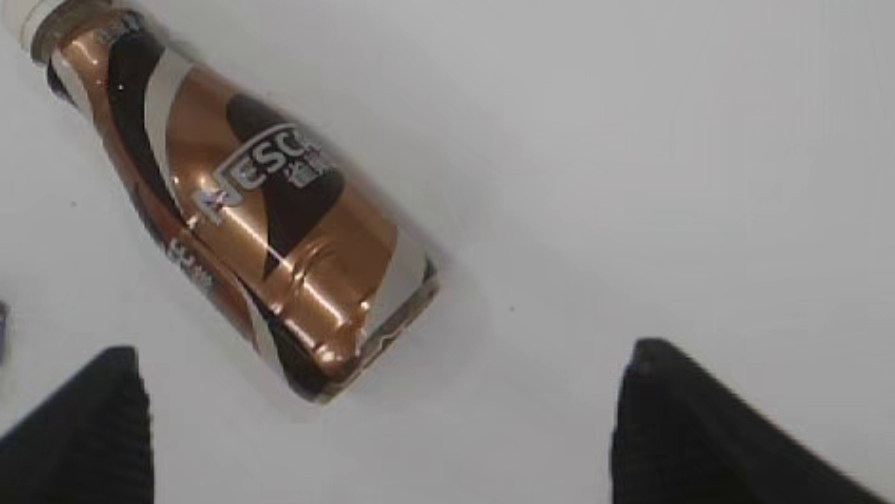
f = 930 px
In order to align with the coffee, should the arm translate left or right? left
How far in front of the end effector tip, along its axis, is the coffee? about 14.1 cm
